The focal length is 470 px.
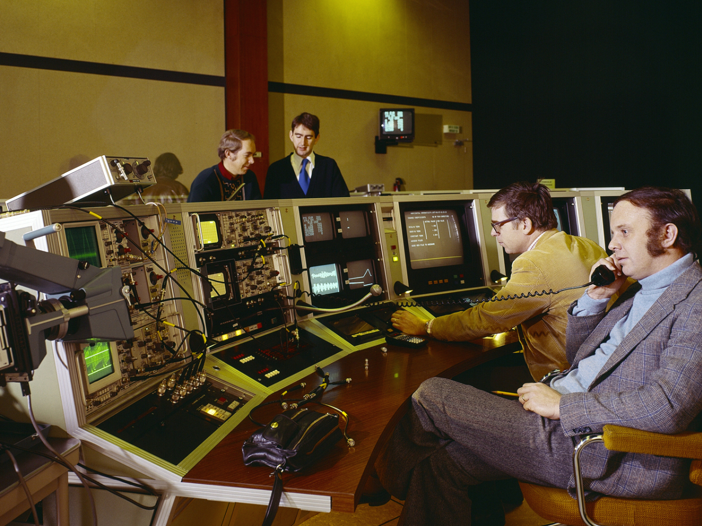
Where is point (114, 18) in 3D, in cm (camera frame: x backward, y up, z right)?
(-408, 217, -210)

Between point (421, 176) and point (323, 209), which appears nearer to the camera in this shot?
point (323, 209)

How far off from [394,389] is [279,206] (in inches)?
37.0

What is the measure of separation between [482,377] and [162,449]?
4.85 feet

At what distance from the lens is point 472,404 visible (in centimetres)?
144

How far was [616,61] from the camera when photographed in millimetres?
5070

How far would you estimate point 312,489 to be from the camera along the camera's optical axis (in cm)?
98

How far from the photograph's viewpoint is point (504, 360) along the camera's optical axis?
2.53m

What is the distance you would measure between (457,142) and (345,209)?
4.90 meters

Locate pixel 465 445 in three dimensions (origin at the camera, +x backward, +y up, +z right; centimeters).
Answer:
(-145, -56, 35)

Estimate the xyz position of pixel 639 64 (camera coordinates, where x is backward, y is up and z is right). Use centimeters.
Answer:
(-489, 203, 294)

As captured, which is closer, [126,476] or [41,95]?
[126,476]

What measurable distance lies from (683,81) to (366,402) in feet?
16.4

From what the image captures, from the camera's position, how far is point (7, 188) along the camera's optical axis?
373cm

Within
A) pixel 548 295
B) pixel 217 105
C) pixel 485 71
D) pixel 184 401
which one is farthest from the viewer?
pixel 485 71

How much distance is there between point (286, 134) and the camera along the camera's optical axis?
17.1 ft

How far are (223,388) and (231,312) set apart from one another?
14.6 inches

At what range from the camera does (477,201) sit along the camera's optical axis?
111 inches

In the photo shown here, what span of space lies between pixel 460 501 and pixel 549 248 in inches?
41.5

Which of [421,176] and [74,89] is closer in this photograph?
[74,89]

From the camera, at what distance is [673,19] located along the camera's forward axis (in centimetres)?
463

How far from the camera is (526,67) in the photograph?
605 centimetres

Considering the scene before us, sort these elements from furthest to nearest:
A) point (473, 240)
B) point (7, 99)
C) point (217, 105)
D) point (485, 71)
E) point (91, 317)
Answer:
point (485, 71) → point (217, 105) → point (7, 99) → point (473, 240) → point (91, 317)
